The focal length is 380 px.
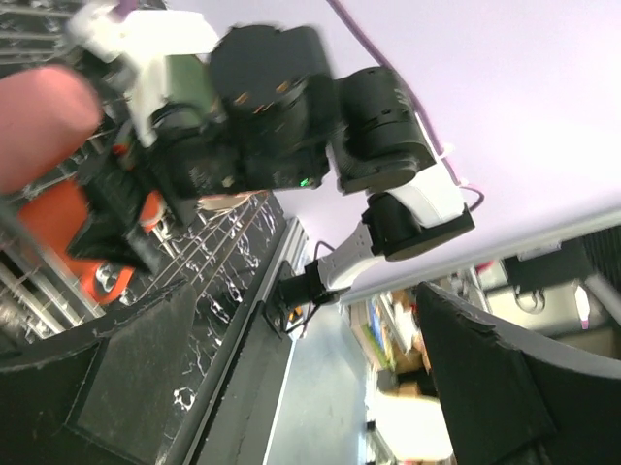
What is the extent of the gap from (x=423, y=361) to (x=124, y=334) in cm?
457.9

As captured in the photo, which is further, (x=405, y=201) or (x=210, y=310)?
(x=210, y=310)

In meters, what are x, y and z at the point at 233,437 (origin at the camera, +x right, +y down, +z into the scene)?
(-0.107, 0.275, 0.512)

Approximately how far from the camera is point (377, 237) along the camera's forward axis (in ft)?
1.721

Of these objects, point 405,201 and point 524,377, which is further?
point 405,201

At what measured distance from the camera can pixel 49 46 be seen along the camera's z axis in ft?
1.520

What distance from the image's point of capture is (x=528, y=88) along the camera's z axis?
0.826 metres

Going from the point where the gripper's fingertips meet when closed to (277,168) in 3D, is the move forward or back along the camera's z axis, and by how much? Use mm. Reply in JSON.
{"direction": "forward", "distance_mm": 116}

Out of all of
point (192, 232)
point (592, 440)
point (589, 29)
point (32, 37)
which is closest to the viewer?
point (592, 440)

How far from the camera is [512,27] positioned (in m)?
0.774

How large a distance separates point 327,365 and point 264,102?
782 mm

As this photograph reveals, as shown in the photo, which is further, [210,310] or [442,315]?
[210,310]

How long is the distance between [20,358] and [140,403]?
3.9cm

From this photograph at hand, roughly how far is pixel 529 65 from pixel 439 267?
53.6cm

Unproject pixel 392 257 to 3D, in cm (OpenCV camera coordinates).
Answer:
(10.8, 2.9, 50.9)

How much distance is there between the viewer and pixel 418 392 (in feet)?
13.155

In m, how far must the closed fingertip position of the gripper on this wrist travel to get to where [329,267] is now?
0.533

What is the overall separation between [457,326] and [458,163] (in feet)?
2.934

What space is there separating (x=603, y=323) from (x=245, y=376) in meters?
4.772

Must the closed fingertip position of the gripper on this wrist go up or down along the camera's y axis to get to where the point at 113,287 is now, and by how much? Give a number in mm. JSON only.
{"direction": "down", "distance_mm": 39}

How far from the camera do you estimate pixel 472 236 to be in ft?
3.326

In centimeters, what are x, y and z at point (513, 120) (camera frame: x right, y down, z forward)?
(46.4, -26.6, 86.1)

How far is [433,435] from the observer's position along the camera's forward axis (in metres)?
2.146

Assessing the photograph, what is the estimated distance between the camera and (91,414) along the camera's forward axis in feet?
0.252

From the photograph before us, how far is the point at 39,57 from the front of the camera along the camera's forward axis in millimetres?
443

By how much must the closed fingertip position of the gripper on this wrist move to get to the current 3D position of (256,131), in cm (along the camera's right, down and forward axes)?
(-3.0, -8.0, 7.0)

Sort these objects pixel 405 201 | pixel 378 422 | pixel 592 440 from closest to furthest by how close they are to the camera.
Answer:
1. pixel 592 440
2. pixel 405 201
3. pixel 378 422
